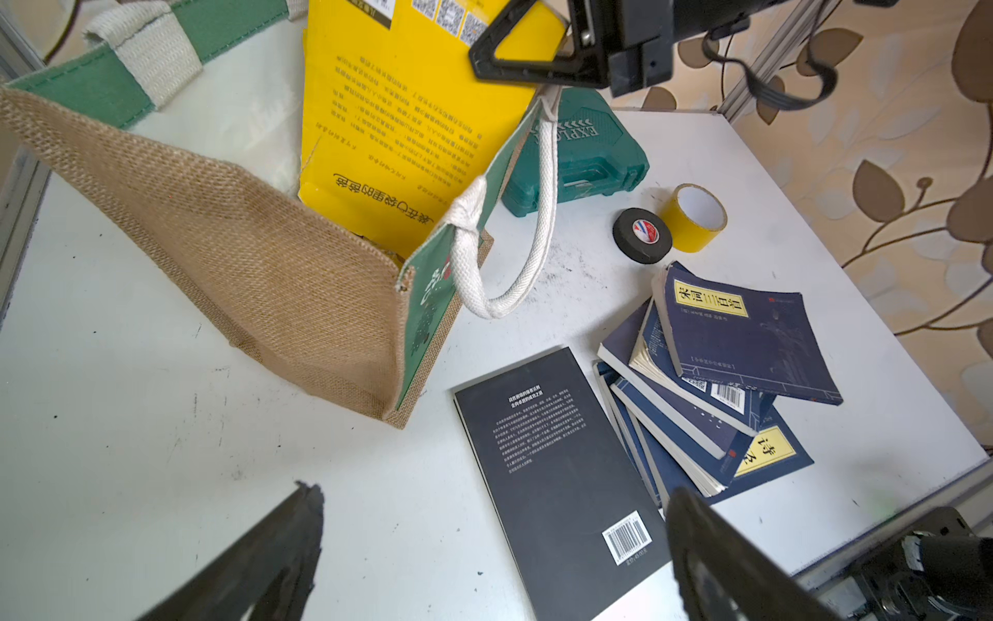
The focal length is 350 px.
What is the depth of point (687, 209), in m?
0.510
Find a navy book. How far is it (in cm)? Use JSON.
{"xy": [739, 335], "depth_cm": 38.7}
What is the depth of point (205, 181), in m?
0.128
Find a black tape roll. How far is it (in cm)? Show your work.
Position in the image: (643, 238)
Opposite edges: (618, 217), (665, 254)
Apparent size = sqrt((665 - 618)^2 + (254 - 217)^2) = 60 px
True size ≈ 8.4 cm
Depth = focal length * true size / apparent size = 350 * 8.4 / 60 = 49.0 cm
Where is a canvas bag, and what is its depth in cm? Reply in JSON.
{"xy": [343, 320], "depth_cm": 17.4}
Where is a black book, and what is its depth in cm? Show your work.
Position in the image: (581, 520)
Opposite edges: (498, 515), (630, 462)
Apparent size = sqrt((630 - 498)^2 + (515 - 462)^2) = 142 px
True size ≈ 14.1 cm
Depth = focal length * true size / apparent size = 350 * 14.1 / 142 = 34.8 cm
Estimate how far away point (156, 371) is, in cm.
31.4
